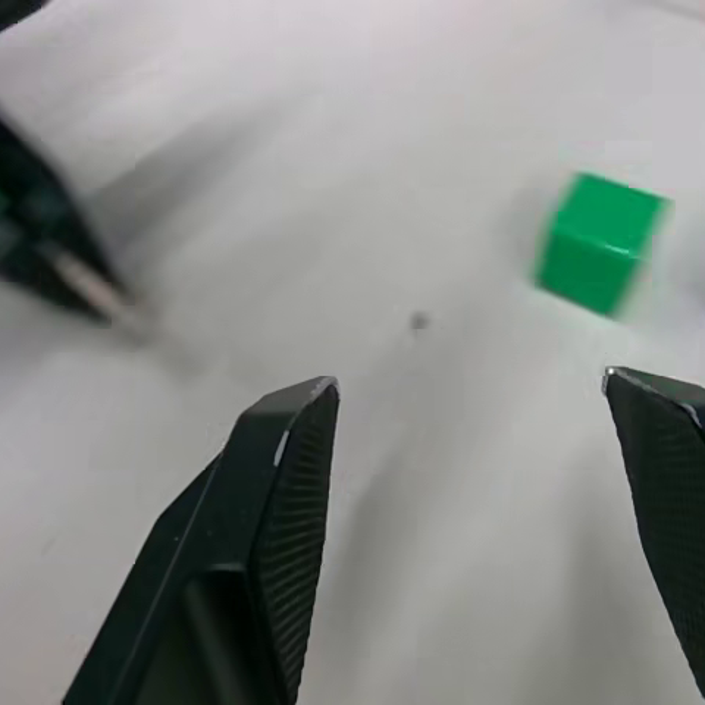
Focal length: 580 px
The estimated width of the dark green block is 27 millimeters.
